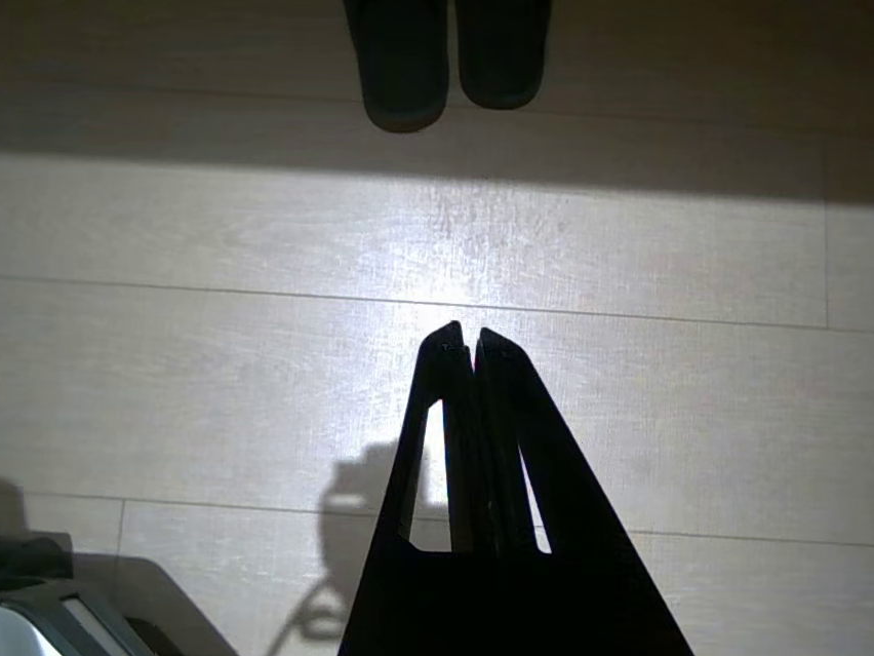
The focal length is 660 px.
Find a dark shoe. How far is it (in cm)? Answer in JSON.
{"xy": [397, 75], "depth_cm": 61.5}
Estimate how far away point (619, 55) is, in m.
0.65
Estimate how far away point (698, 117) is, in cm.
63.8
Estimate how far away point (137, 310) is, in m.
0.61
